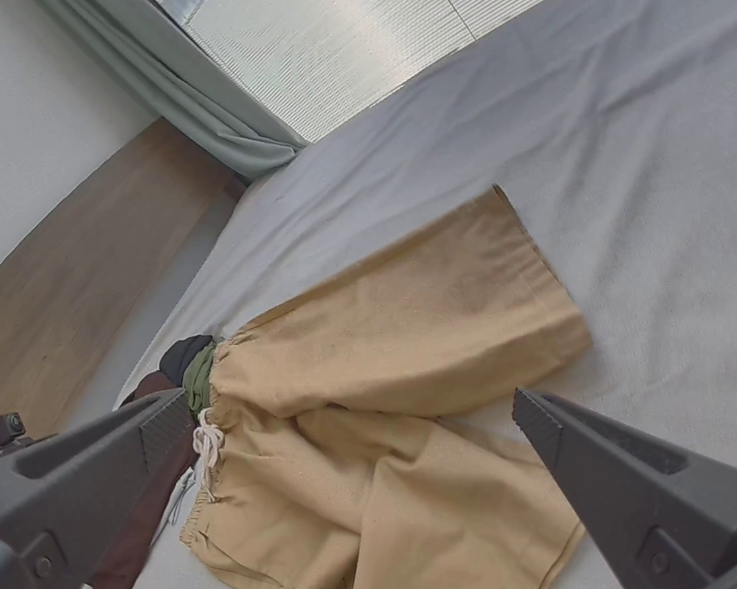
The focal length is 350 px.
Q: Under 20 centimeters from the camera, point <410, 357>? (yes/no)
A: no
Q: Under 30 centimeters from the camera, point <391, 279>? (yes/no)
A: no
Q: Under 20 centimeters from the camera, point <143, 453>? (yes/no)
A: yes
